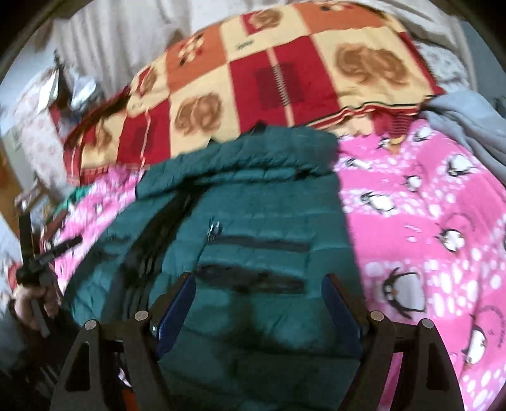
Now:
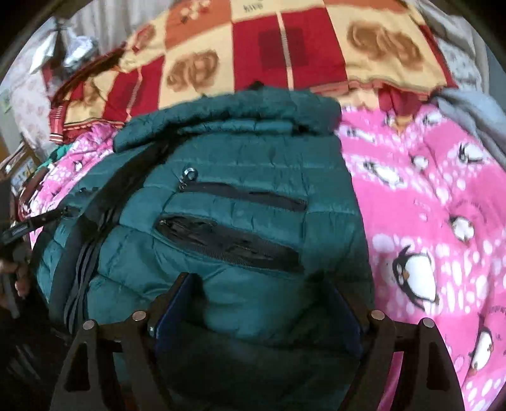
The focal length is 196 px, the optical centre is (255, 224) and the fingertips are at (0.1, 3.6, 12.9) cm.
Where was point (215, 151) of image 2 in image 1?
[233, 204]
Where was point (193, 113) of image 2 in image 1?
[208, 167]
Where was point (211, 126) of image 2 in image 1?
[225, 177]
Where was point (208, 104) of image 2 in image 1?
[220, 158]
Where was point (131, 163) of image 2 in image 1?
[159, 216]
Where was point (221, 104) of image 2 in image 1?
[232, 158]
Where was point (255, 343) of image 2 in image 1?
[265, 353]
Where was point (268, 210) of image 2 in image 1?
[279, 253]
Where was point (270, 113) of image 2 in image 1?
[275, 162]
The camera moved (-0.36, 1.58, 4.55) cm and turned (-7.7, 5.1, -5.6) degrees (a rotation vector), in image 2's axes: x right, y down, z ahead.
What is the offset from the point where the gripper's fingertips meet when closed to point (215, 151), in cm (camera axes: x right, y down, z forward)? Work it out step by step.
Same point in image 1: (233, 204)
Lens distortion: too large to triangulate
Depth ≈ 20.5 cm
Right of the camera ≈ -4.4 cm
Down from the camera ≈ -8.1 cm
Offset = (right, down, depth) - fingertips = (-4.4, -8.1, 20.5) - (0.1, 3.6, 12.9) = (-4.5, -11.7, 7.6) cm
Would the fingertips close on that exact spot? no
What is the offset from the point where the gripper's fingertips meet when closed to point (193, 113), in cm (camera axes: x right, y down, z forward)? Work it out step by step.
Same point in image 1: (208, 167)
Lens distortion: too large to triangulate
Depth ≈ 24.0 cm
Right of the camera ≈ -8.9 cm
Down from the camera ≈ -15.9 cm
Offset = (right, down, depth) - fingertips = (-8.9, -15.9, 24.0) - (0.1, 3.6, 12.9) = (-9.0, -19.5, 11.1) cm
Would the fingertips close on that exact spot? no
